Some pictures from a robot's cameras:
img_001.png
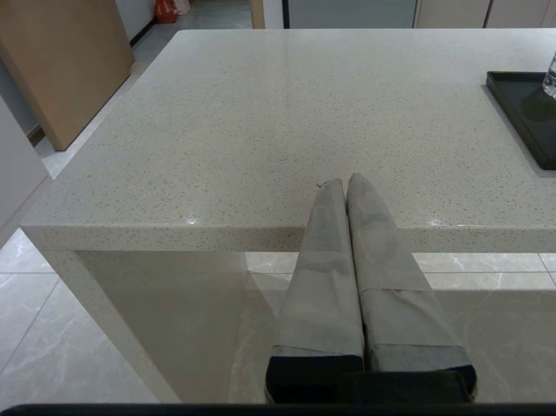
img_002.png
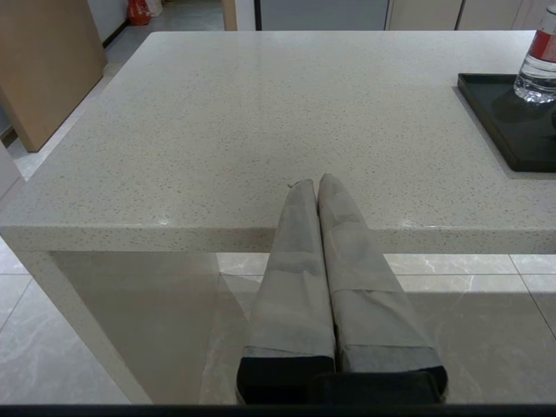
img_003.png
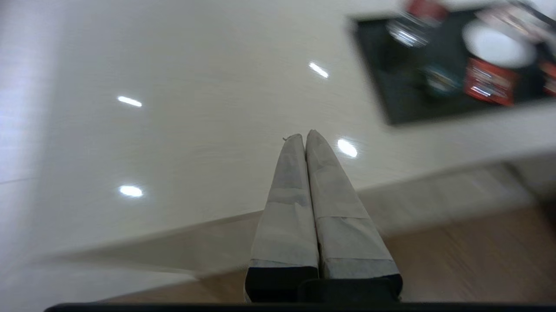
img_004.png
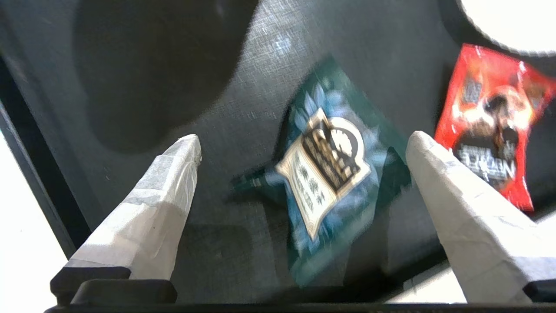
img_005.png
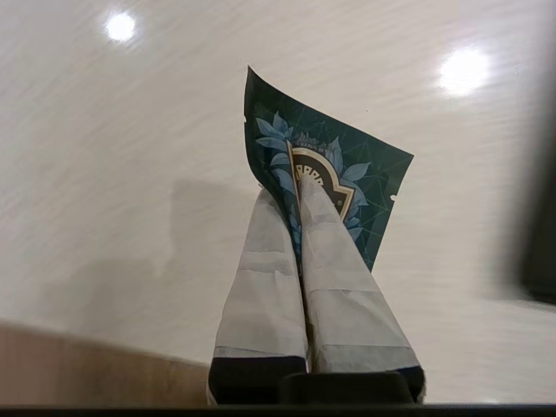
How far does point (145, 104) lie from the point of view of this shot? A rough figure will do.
roughly 248 millimeters
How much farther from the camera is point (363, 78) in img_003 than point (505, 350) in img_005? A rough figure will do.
269 millimeters
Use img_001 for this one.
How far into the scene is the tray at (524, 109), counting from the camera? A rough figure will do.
roughly 511 millimeters
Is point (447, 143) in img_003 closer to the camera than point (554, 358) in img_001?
yes
